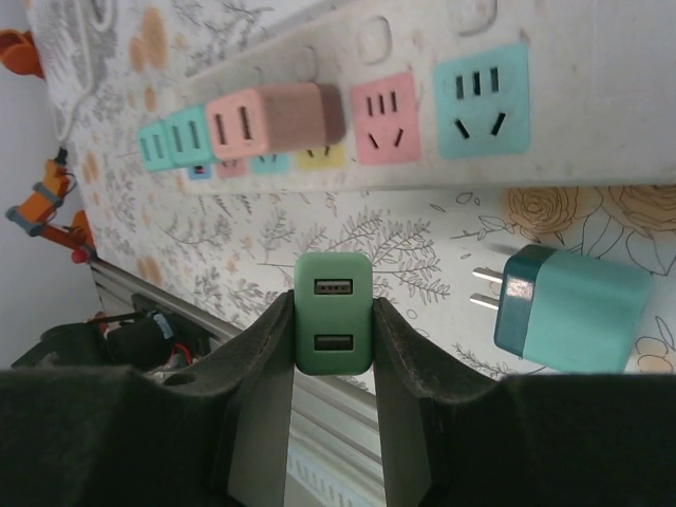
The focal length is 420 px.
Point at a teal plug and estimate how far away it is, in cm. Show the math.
Pixel: (568, 308)
Edge pixels: (542, 363), (569, 253)
Apparent size = √((569 - 542)² + (363 - 253)²) = 113 px
Actual size ≈ 4.2 cm
Distance from the camera = focal length × actual size / apparent size = 420 × 4.2 / 113 = 15.6 cm
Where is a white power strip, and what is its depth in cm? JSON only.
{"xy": [576, 73], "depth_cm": 11.9}
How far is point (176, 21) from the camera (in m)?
0.31
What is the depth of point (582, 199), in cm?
15.4
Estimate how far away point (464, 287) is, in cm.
20.2
